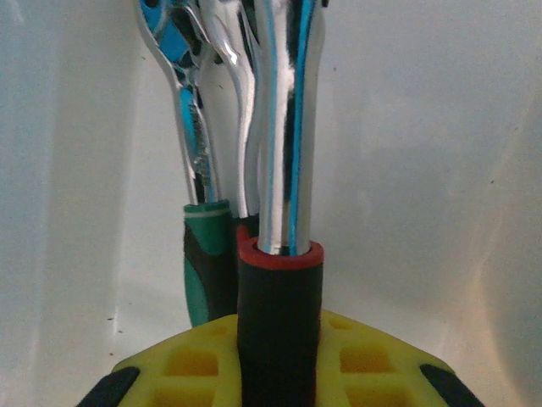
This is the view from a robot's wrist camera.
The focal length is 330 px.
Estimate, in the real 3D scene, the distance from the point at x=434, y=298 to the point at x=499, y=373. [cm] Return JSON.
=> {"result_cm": 3.0}
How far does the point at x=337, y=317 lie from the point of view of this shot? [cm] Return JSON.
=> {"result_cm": 8.4}
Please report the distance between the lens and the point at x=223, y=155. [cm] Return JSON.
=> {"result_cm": 11.9}
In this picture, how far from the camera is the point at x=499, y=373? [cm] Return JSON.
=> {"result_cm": 10.4}
